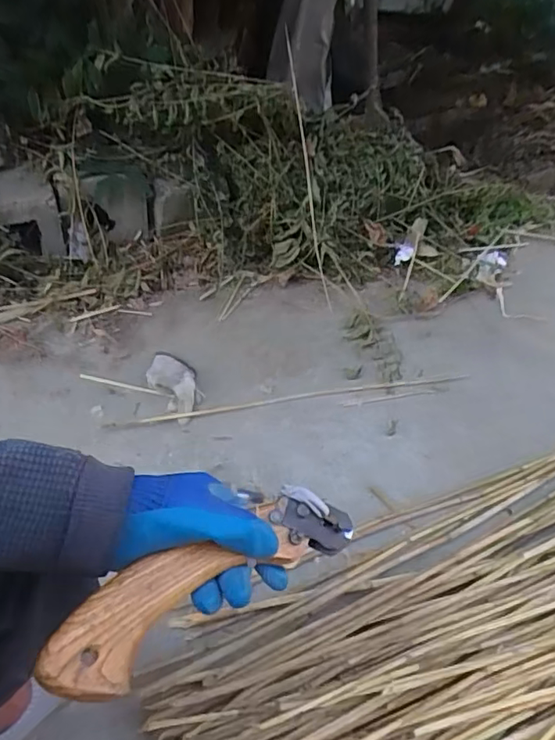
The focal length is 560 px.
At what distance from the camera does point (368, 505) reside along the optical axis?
0.997 meters

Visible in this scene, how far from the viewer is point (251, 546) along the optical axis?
37.5cm

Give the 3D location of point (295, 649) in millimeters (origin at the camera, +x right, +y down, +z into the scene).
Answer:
(24, 363, 728)

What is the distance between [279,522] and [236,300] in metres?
0.934

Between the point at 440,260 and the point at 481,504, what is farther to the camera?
the point at 440,260

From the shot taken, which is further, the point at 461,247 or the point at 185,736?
the point at 461,247

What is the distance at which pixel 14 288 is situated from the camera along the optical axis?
1174 millimetres

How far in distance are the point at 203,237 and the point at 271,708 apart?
0.982 m

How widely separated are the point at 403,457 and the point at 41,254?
2.830 feet

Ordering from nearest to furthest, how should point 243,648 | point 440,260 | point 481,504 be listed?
point 243,648 < point 481,504 < point 440,260

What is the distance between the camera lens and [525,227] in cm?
161.8

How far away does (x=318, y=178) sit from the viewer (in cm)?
130.8

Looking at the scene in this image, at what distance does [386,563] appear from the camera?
0.874 metres

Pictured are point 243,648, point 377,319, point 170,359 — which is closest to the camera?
point 243,648

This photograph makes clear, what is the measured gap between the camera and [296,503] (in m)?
0.417

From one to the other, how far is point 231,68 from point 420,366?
2.411ft

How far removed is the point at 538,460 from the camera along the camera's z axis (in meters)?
1.063

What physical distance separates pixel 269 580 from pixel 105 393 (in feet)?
2.444

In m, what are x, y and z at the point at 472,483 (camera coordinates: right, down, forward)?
(0.356, 0.206, 1.021)

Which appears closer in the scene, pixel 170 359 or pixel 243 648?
pixel 243 648

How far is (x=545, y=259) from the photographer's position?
152.4 centimetres

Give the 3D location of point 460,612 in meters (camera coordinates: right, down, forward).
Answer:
(0.260, 0.343, 0.793)

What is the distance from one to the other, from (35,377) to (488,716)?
36.39 inches
